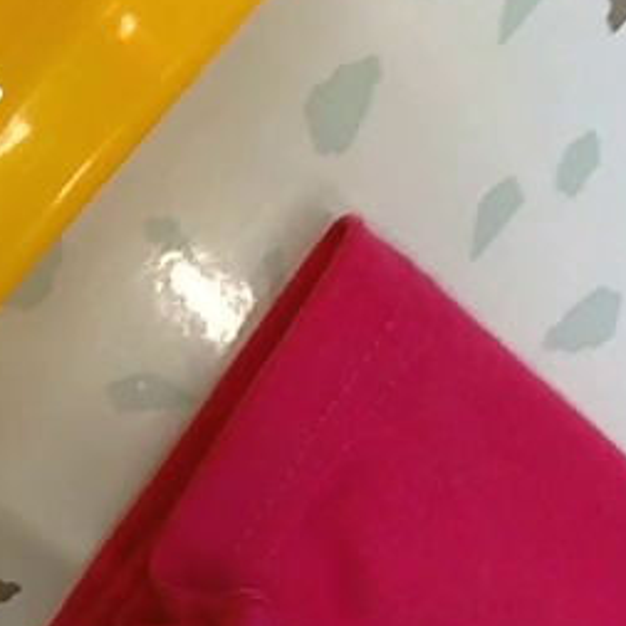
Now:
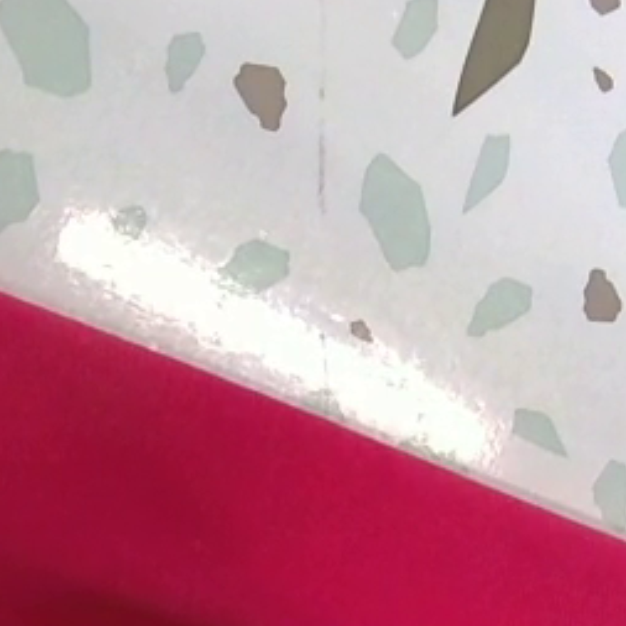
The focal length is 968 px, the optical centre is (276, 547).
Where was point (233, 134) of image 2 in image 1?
out of view
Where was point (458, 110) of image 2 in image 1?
out of view
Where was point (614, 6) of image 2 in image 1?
out of view
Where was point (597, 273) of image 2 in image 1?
out of view
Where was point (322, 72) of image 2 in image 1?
out of view
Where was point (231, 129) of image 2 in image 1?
out of view
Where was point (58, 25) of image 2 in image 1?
out of view
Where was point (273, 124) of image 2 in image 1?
out of view
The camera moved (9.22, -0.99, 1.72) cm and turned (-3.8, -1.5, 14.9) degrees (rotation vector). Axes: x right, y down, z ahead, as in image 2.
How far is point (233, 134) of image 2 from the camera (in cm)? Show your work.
Match in image 1: out of view, so can't triangulate
Estimated depth ≈ 16.3 cm
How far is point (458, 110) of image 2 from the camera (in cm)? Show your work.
Match in image 1: out of view, so can't triangulate
Estimated depth ≈ 17.4 cm
